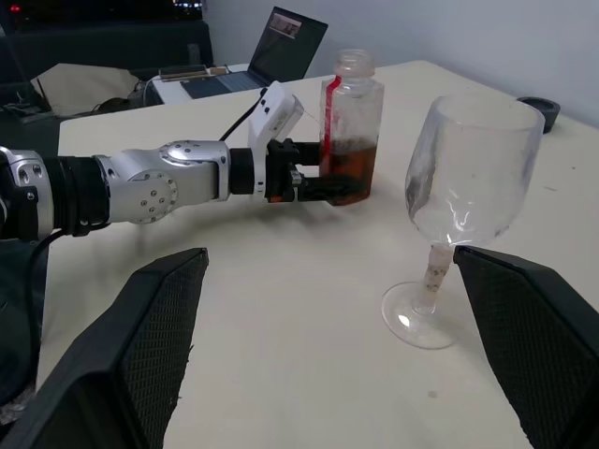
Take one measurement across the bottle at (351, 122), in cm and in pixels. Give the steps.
Physical size ≈ 15.5 cm
Edge pixels: (349, 203), (353, 50)
Size in the image = √((353 - 349)² + (203 - 50)²) = 153 px
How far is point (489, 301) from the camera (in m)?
0.086
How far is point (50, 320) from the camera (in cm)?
30.0
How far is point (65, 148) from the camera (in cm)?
52.0
